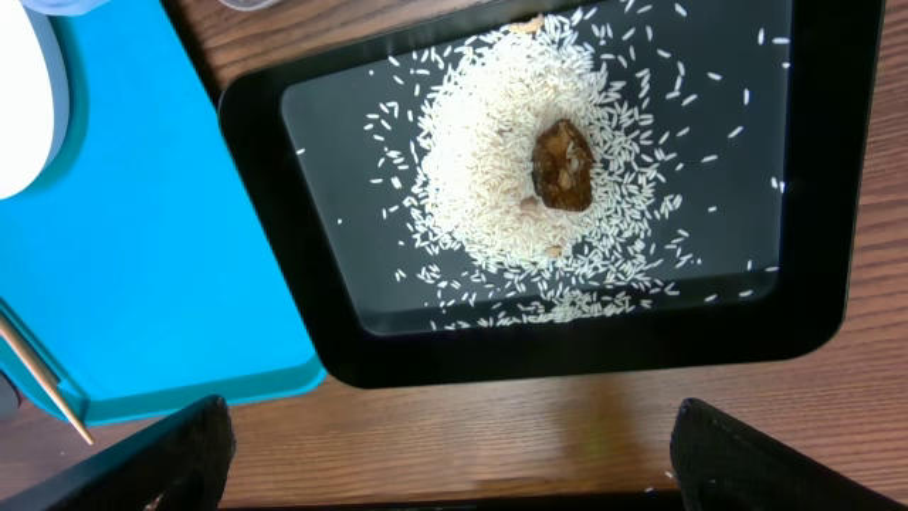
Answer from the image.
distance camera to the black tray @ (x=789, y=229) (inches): 9.1
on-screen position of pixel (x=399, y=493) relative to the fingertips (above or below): below
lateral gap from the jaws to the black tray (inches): 6.7 to the right
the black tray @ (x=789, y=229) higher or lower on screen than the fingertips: higher
